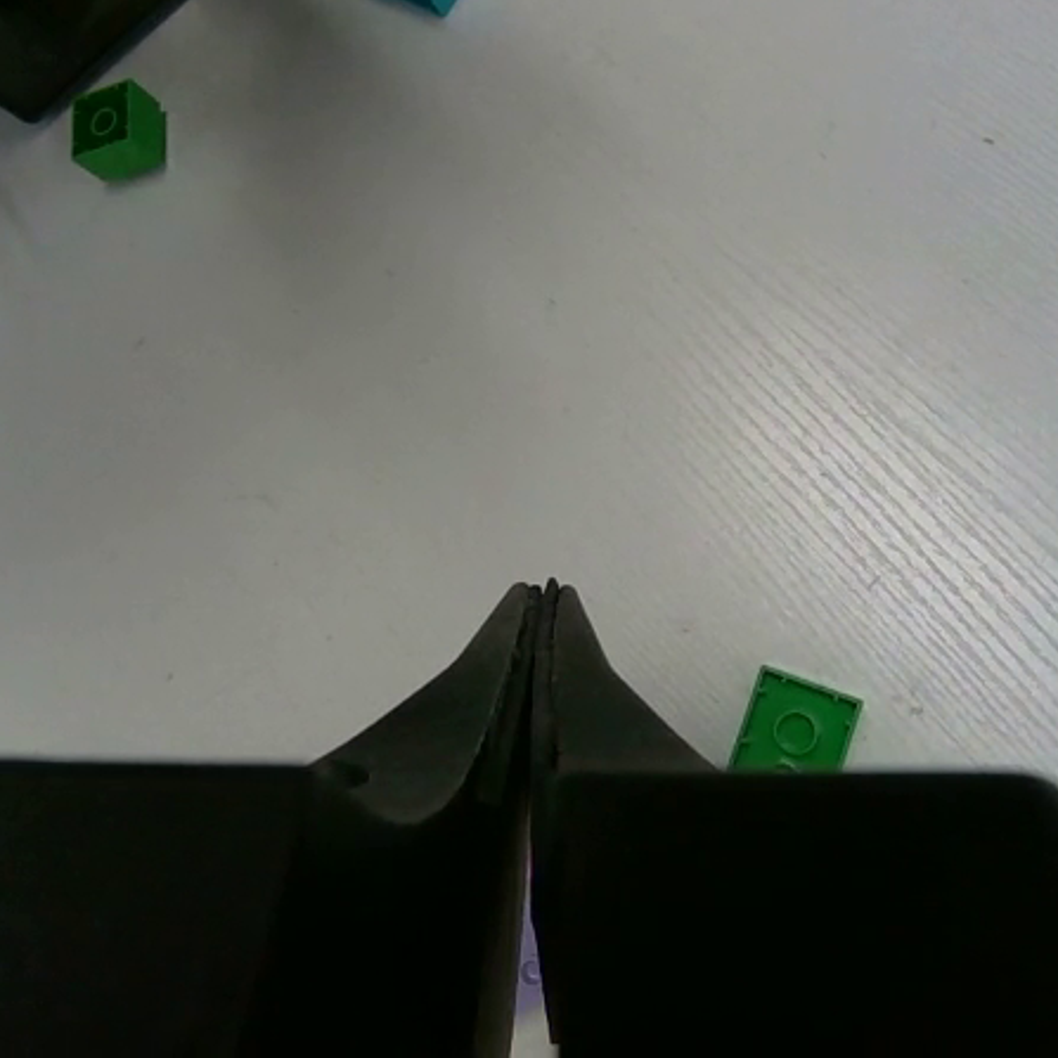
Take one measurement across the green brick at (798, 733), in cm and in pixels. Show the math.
Real span ≈ 3.1 cm
Edges: (747, 716), (846, 749)
Span in pixels = √((846 - 747)² + (749 - 716)²) = 104 px
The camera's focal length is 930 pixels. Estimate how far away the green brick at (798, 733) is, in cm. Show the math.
Distance from the camera = focal length × real span / span in pixels = 930 × 3.1 / 104 = 27.7 cm
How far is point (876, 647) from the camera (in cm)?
28.8
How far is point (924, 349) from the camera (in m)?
0.301
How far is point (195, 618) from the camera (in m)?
0.363
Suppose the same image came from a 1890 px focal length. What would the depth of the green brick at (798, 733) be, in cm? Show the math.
Distance from the camera = focal length × real span / span in pixels = 1890 × 3.1 / 104 = 56.3 cm
